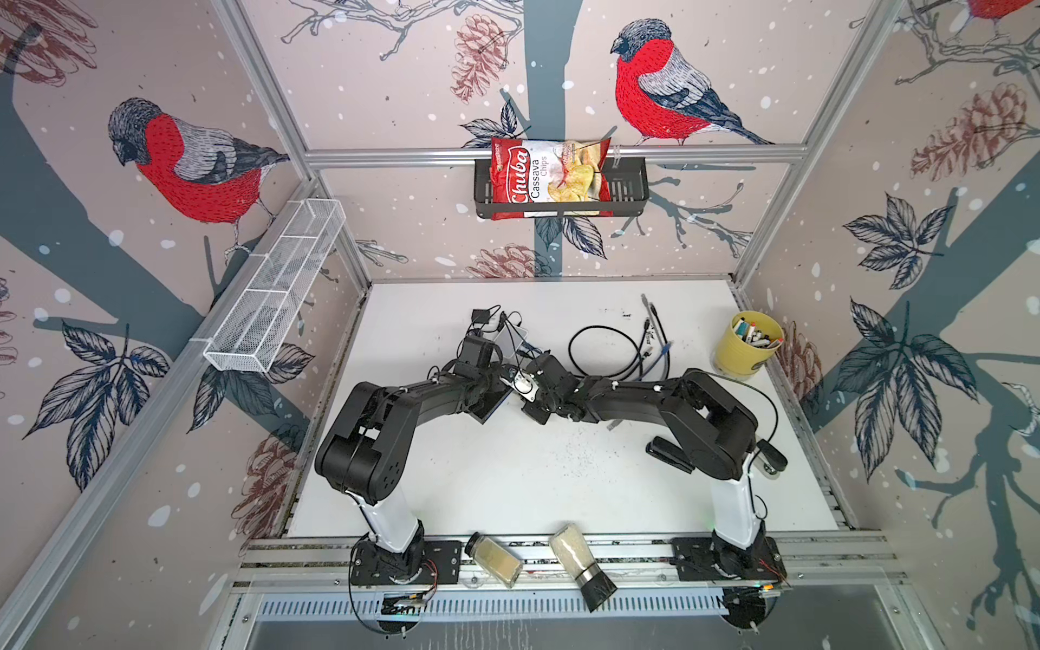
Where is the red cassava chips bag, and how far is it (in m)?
(531, 179), 0.913 m
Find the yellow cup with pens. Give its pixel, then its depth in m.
(751, 338), 0.940 m
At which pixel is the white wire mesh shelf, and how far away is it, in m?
(268, 303), 0.771 m
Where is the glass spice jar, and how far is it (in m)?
(502, 564), 0.708 m
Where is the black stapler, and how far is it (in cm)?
(665, 450), 85.6 cm
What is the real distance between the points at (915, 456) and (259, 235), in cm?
133.7
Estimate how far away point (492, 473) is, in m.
0.865
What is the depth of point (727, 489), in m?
0.565
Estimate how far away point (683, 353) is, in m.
1.069
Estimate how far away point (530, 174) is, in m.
0.912
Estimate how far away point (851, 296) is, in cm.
84.0
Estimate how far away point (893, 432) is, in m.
0.748
